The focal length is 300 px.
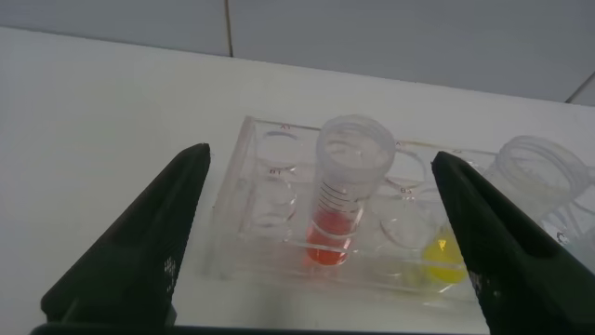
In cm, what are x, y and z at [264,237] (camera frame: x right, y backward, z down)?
(-2.2, -21.4, 4.7)

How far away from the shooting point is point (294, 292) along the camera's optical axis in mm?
198

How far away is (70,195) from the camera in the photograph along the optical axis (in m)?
0.23

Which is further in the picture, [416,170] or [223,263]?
[416,170]

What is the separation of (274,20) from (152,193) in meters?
0.28

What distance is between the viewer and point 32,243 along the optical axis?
0.674ft

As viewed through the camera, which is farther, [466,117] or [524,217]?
[466,117]

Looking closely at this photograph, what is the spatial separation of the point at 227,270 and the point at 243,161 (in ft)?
0.32

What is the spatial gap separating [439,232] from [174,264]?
0.15 meters

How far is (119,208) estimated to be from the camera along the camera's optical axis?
0.745ft

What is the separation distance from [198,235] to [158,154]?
9.0cm

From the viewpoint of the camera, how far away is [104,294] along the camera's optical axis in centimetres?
6.5

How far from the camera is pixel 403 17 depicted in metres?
0.30

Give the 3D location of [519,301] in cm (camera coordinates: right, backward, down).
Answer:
(5.4, -7.2, 3.2)

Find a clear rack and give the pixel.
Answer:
(244, 232)

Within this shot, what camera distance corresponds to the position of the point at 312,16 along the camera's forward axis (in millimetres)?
315

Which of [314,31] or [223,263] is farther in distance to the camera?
[314,31]

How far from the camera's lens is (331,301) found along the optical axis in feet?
0.64
